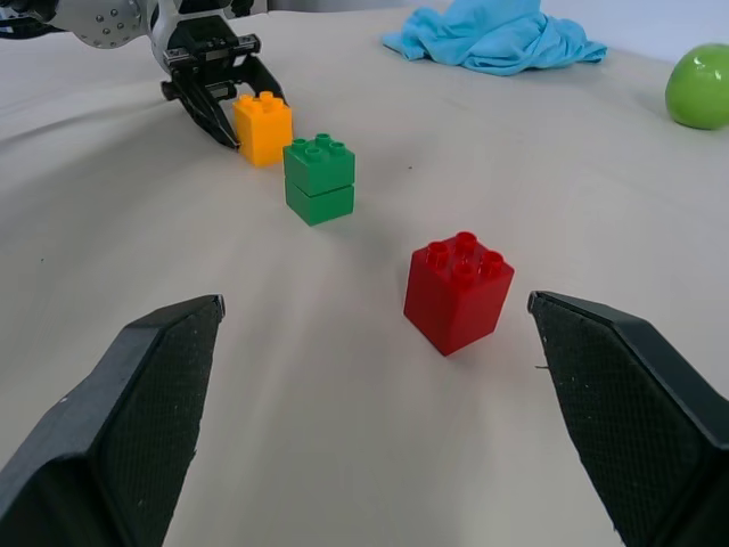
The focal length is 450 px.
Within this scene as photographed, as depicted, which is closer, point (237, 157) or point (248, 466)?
point (248, 466)

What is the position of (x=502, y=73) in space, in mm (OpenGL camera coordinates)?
(170, 234, -528)

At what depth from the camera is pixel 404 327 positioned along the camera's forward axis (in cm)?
20.5

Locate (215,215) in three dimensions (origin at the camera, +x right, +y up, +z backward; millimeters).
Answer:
(-86, 34, -272)

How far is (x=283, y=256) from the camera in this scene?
0.244 metres

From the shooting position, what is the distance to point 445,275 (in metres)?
0.180

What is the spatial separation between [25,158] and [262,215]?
192mm

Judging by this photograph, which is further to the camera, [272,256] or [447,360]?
[272,256]

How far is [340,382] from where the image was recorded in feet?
0.593

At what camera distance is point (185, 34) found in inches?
12.85

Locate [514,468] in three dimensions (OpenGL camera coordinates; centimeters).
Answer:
(5.4, -6.8, -15.4)

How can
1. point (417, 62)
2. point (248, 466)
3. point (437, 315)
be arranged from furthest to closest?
point (417, 62) > point (437, 315) > point (248, 466)

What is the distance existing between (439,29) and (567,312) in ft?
1.811

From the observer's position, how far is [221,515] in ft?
0.455

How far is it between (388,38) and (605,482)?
2.021 ft

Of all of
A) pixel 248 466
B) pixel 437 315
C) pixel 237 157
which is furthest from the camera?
pixel 237 157

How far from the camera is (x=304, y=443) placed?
0.522 ft

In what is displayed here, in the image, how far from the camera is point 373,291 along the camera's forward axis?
0.223 m

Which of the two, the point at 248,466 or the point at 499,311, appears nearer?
the point at 248,466

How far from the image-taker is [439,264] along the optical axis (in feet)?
0.603

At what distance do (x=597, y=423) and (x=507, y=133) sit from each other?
35.1 cm

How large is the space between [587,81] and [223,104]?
41.2 centimetres

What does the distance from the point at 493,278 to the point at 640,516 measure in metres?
0.119
